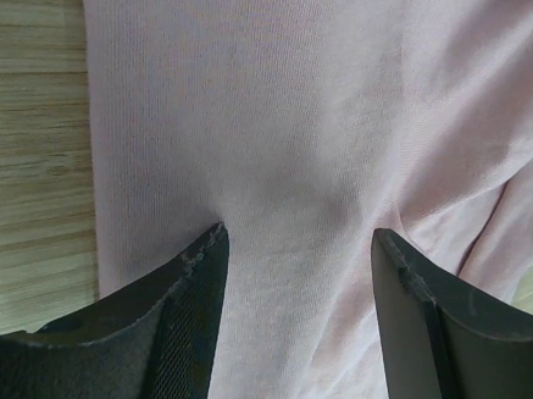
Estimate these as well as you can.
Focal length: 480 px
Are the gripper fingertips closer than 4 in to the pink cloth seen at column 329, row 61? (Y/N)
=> Y
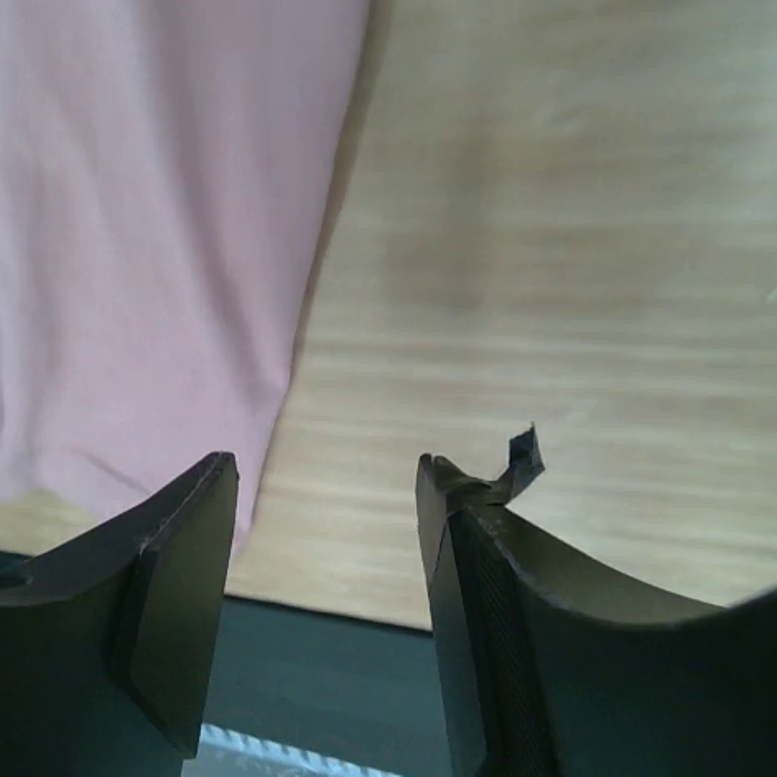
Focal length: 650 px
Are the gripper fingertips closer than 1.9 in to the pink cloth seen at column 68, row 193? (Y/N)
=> N
